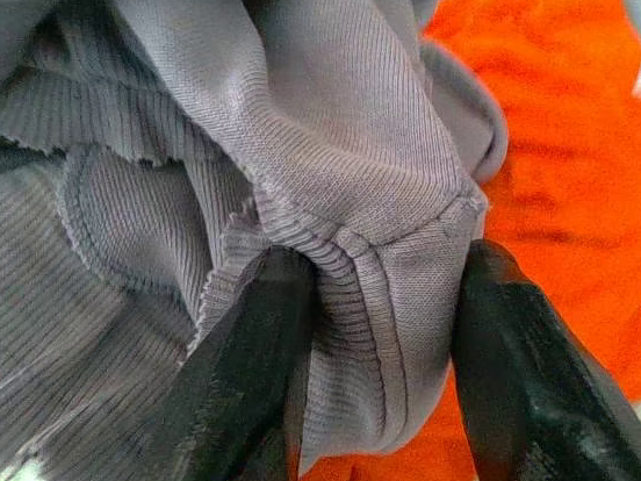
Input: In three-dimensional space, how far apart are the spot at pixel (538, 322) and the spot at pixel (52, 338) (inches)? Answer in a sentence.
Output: Measured point to point, the spot at pixel (538, 322) and the spot at pixel (52, 338) are 3.5 in apart.
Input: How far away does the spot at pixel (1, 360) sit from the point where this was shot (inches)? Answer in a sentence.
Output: The range from the camera to the spot at pixel (1, 360) is 3.5 in.
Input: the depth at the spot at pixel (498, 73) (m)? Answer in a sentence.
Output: From the viewpoint of this photo, the spot at pixel (498, 73) is 0.169 m away.
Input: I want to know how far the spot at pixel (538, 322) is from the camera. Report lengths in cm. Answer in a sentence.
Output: From where the picture was taken, the spot at pixel (538, 322) is about 6.7 cm away.
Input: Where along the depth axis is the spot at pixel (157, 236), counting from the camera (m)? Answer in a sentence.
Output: The range from the camera to the spot at pixel (157, 236) is 0.104 m.
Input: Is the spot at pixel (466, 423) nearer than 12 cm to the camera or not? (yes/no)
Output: Yes
